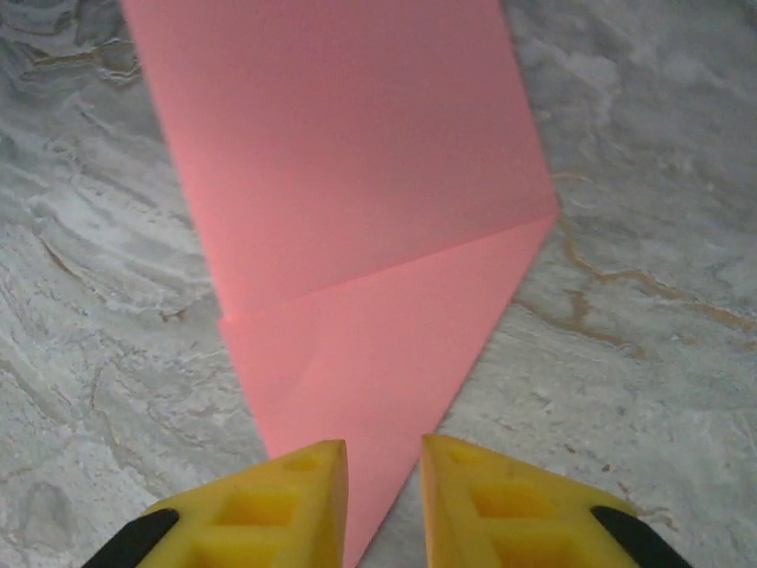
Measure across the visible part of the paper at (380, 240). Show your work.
Actual span: about 10.9 cm
Edges: (216, 290), (552, 188)
Apparent span = sqrt((552 - 216)^2 + (290 - 188)^2) = 351 px
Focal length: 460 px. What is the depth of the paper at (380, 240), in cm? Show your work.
Depth = focal length * actual span / apparent span = 460 * 10.9 / 351 = 14.3 cm
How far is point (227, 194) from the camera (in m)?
0.152
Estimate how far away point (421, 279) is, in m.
0.130
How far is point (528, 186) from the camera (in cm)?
12.0
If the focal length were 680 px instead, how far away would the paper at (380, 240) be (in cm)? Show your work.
Depth = focal length * actual span / apparent span = 680 * 10.9 / 351 = 21.1 cm
